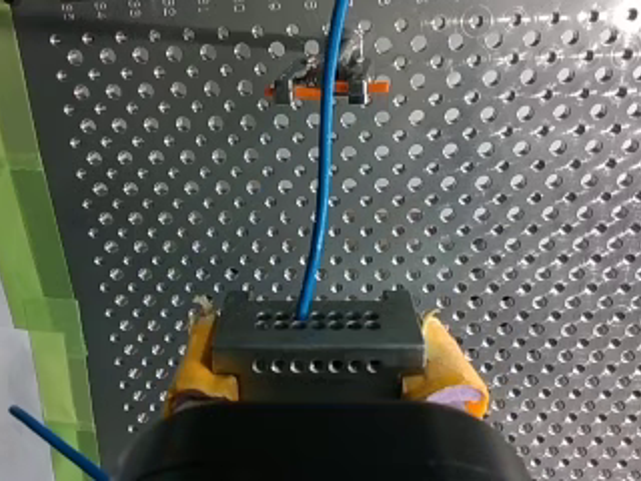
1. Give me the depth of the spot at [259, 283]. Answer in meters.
Estimated at 0.402m.
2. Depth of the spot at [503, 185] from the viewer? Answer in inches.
The camera is 14.4in from the spot at [503, 185].
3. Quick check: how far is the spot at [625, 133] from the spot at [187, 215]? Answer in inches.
~10.5in
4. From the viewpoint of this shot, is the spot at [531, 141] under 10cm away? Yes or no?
No
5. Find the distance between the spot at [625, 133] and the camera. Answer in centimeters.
It's roughly 34.9cm from the lens.
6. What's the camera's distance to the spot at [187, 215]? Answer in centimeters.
About 38.8cm.
